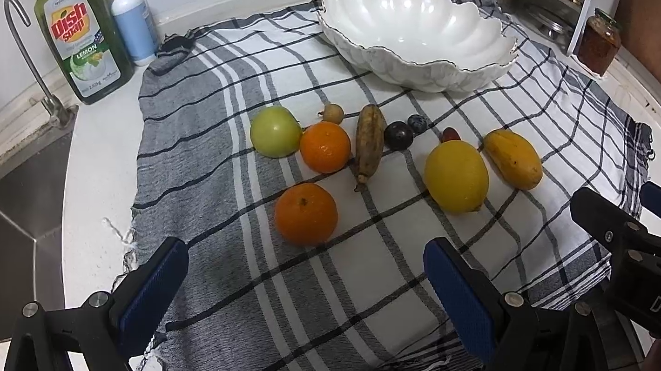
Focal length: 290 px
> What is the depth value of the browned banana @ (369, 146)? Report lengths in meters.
Estimated at 0.243 m.
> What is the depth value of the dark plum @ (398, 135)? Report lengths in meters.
Estimated at 0.263 m.
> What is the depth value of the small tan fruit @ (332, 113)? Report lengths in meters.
Estimated at 0.288 m.
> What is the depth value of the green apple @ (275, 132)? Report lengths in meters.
Estimated at 0.249 m.
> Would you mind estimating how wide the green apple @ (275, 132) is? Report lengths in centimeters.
4.7 cm or so.
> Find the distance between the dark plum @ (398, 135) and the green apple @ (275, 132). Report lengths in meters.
approx 0.116 m
